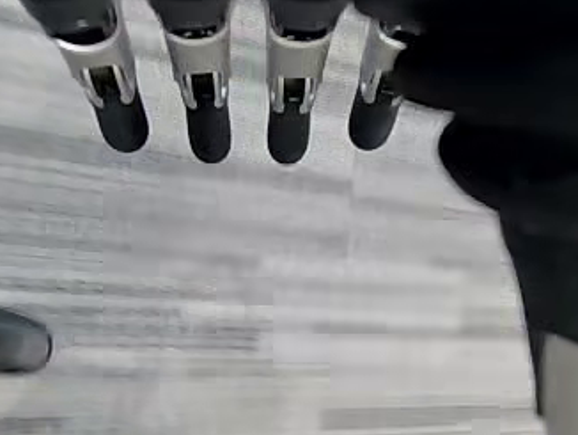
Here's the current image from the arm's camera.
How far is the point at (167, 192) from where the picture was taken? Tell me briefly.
That's 611 mm.
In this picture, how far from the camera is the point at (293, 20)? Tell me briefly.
That's 130 mm.
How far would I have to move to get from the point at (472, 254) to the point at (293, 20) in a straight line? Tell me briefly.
About 686 mm, straight-line.
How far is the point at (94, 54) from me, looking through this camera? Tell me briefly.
Close to 139 mm.
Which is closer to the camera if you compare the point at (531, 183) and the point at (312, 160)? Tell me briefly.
The point at (531, 183) is nearer.
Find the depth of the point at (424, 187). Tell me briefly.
Roughly 734 mm from the viewpoint.
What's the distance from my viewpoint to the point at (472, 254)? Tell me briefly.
That's 762 mm.
